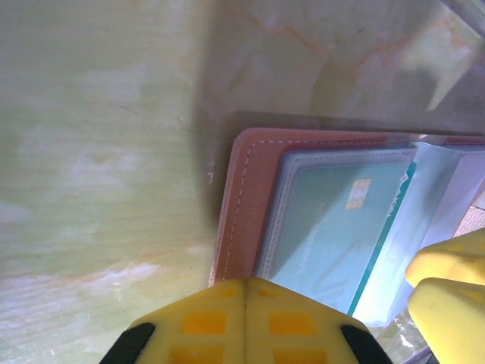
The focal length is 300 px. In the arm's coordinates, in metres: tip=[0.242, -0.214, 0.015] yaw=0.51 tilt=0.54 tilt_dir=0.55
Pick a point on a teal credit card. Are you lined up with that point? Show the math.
Teal credit card: at (334, 197)
Going straight down, the gripper lands at: (245, 274)
Gap right in the image: about 0.030 m
Gap up in the image: about 0.022 m
Image right, in the arm's axes = (cos(yaw), sin(yaw)) = (cos(0.51), sin(0.51)) = (0.873, 0.488)
Image up, in the arm's axes = (-sin(yaw), cos(yaw)) = (-0.488, 0.873)
Move = gap right * image right + gap up * image up = 0.030 * (0.873, 0.488) + 0.022 * (-0.488, 0.873) = (0.015, 0.034) m
New position = tip + move = (0.242, -0.214) + (0.015, 0.034) = (0.257, -0.180) m
Distance to move = sqrt(0.015^2 + 0.034^2) = 0.037 m
Lined up (within 0.02 m)? 0.037 >= 0.02, so no
